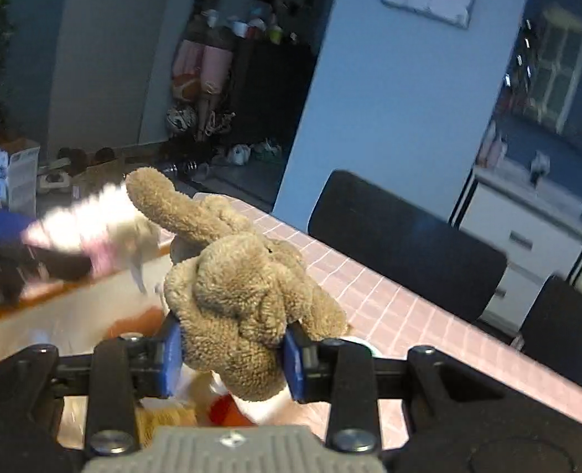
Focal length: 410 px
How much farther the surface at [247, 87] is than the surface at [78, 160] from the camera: 0.9 m.
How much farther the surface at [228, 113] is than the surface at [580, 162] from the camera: 0.9 m.
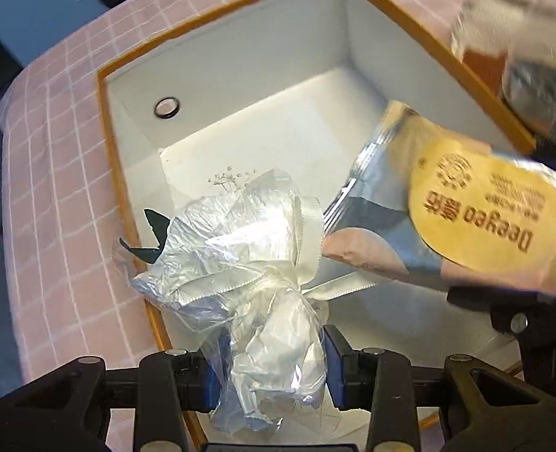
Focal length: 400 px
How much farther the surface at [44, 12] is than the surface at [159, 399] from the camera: 1.2 m.
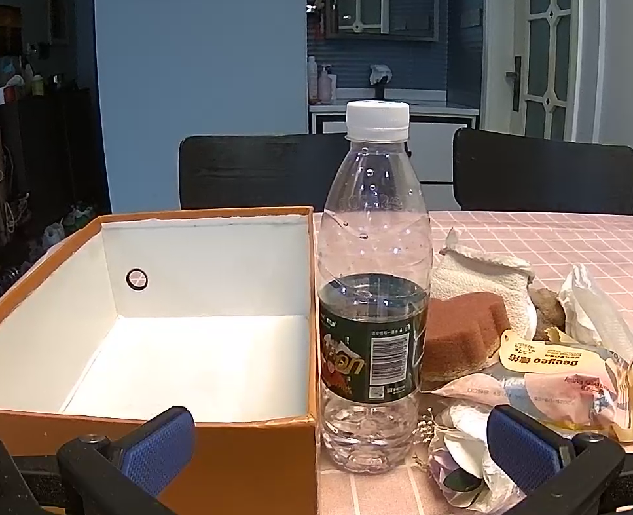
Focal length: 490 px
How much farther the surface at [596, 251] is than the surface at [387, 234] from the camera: 0.4 m.
